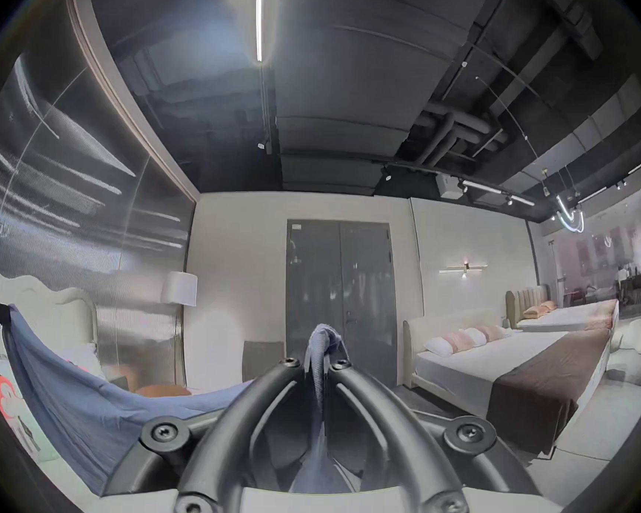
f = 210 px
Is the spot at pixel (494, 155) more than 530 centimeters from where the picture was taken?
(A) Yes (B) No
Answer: B
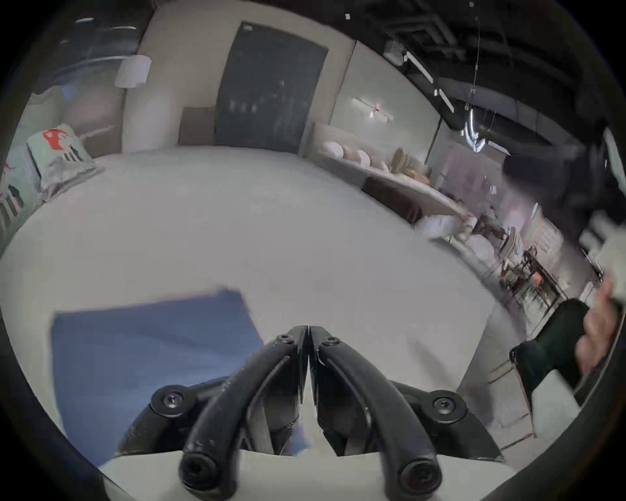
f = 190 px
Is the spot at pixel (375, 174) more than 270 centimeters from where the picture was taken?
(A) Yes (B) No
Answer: B
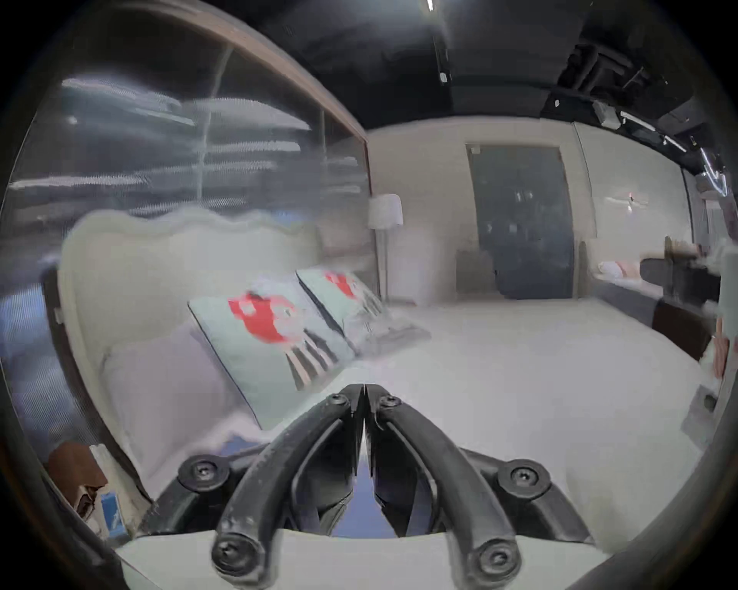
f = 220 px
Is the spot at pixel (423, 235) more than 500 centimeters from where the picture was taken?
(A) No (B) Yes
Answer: A
